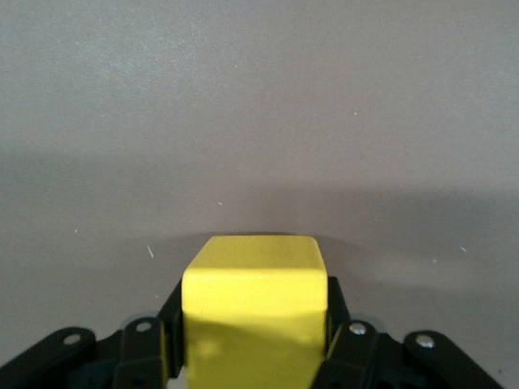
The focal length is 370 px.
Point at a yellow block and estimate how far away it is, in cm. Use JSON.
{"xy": [256, 290], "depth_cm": 12.5}
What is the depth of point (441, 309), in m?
0.183
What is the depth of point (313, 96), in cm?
17.4
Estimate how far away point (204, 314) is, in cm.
12.5
